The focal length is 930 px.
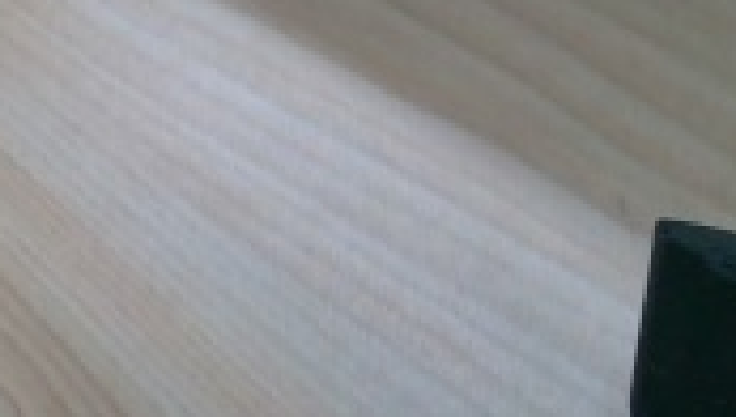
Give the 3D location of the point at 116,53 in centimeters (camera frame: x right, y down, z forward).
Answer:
(-5.1, -3.1, 18.1)

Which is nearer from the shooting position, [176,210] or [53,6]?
[176,210]

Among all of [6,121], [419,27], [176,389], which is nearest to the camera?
[176,389]

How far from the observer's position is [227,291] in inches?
6.15

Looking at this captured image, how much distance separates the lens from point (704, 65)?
0.631 feet

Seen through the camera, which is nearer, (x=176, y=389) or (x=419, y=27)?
(x=176, y=389)

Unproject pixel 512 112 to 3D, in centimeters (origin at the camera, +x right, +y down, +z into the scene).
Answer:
(2.6, -1.8, 18.2)

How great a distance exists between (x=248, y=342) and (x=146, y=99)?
0.054 metres

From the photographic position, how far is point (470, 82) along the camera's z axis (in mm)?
185

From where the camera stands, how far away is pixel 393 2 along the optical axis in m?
0.195

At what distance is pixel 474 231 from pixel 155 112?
0.063 m

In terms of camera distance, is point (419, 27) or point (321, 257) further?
point (419, 27)

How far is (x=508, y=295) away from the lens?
16.2 centimetres

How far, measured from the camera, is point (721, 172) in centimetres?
17.9

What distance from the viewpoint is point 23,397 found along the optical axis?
0.142 metres

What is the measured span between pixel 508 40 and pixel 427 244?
2.00 inches

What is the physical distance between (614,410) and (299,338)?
5.0 centimetres

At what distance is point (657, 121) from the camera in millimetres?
184

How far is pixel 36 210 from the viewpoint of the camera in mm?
161

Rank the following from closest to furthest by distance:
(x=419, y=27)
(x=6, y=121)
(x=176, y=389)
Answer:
(x=176, y=389)
(x=6, y=121)
(x=419, y=27)

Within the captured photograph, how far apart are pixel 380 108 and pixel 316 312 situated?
4.5 cm

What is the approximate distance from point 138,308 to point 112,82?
0.050m

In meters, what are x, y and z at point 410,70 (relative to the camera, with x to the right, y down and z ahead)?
(0.007, -0.027, 0.186)
